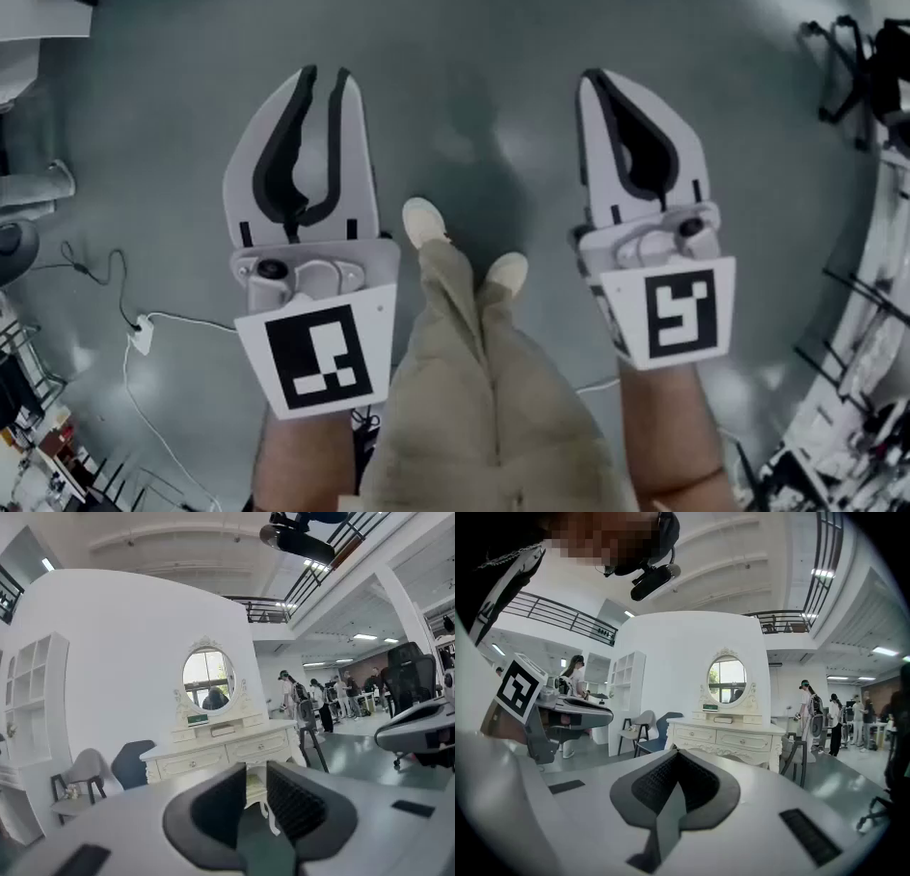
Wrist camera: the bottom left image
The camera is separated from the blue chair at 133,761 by 987 millimeters.
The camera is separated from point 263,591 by 3085 millimeters.
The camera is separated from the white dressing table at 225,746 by 787 millimeters.
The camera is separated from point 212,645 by 1219 millimeters.
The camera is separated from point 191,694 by 1159 millimeters.
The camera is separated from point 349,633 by 2902 millimeters.
